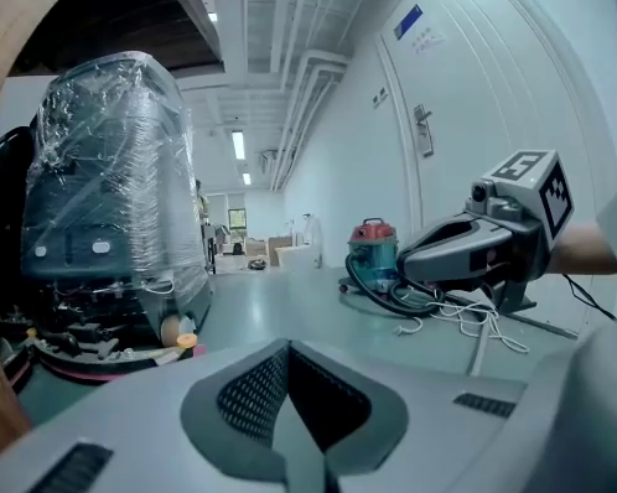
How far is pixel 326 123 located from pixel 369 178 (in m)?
1.427

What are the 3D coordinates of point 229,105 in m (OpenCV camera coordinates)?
(-1.255, -2.389, 2.533)

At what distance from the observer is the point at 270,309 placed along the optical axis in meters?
0.979

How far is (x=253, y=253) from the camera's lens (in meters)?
5.368

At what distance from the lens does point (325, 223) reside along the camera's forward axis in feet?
9.651

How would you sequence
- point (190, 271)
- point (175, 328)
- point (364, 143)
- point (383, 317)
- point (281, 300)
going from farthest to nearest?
point (364, 143), point (281, 300), point (383, 317), point (190, 271), point (175, 328)

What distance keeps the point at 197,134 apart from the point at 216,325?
3675mm

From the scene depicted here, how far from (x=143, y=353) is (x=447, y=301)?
1.231 meters

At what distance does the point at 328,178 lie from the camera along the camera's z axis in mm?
2619

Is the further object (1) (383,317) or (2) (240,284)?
(2) (240,284)

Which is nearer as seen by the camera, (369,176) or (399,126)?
(399,126)

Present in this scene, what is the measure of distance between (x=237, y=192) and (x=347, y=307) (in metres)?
5.047

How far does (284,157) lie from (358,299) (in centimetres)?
397.2

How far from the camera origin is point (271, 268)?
3.825 meters

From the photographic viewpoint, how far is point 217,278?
1.770 metres

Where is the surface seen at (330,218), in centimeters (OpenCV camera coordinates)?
(32.0, -40.9, 272.5)

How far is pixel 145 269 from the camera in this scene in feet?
1.310

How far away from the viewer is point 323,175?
279.3cm

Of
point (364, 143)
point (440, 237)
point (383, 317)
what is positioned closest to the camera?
point (440, 237)

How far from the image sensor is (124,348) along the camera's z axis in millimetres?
365

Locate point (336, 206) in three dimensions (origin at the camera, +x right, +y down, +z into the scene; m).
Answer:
(0.379, -0.542, 2.491)

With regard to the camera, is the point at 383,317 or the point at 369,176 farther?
the point at 369,176

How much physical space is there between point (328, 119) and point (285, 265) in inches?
92.70
